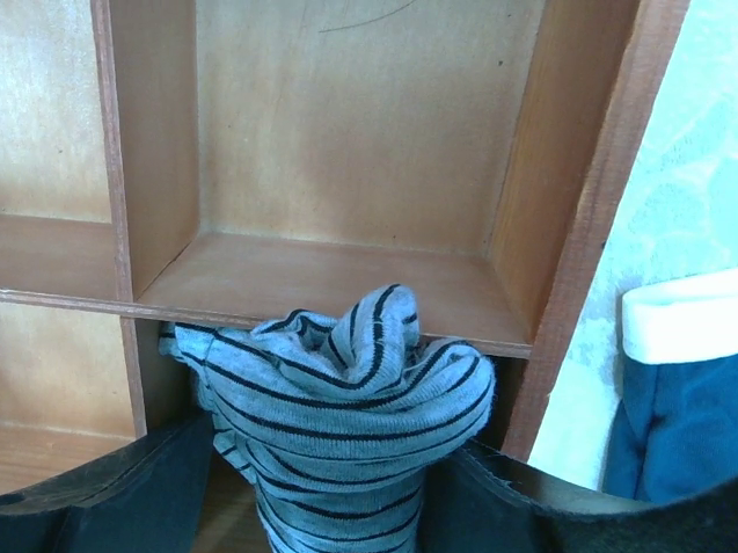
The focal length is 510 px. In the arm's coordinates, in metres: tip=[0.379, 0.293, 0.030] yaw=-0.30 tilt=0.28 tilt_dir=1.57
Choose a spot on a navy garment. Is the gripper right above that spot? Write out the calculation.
Navy garment: pixel (702, 416)
Going straight down, the gripper lands at: (299, 408)
Offset right in the picture: about 0.116 m
Offset up in the picture: about 0.001 m
Picture right, in the arm's axes = (cos(yaw), sin(yaw)) = (cos(-0.30), sin(-0.30)) = (0.955, -0.296)
Picture up, in the arm's axes = (-sin(yaw), cos(yaw)) = (0.296, 0.955)
Move = offset right * picture right + offset up * picture up = 0.116 * (0.955, -0.296) + 0.001 * (0.296, 0.955) = (0.111, -0.033) m
Goal = tip + move = (0.379, 0.293) + (0.111, -0.033) = (0.490, 0.260) m
Distance to move = sqrt(0.111^2 + (-0.033)^2) = 0.116 m
Lined up (within 0.02 m)? 0.116 >= 0.02, so no
